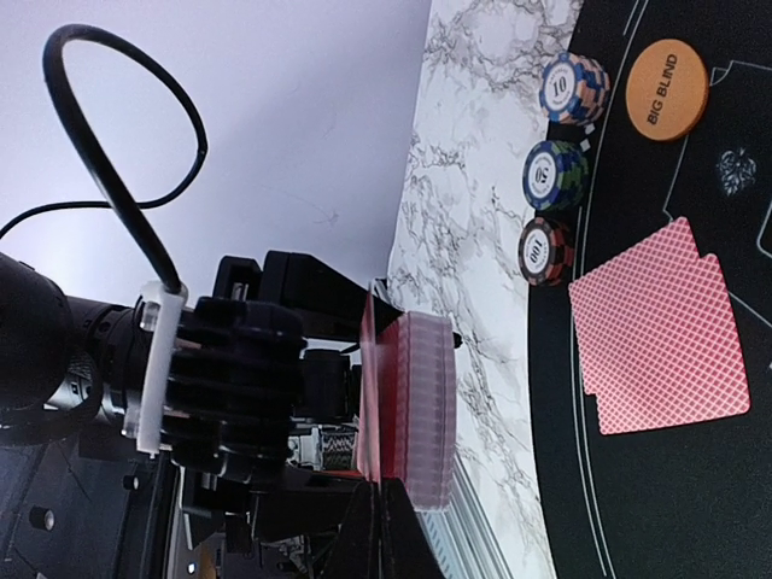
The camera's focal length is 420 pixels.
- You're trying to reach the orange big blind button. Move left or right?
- Looks like right.
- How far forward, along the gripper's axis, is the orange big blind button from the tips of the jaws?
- The orange big blind button: 10.0 centimeters.
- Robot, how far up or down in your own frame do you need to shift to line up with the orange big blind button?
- Move 11.2 centimeters up.
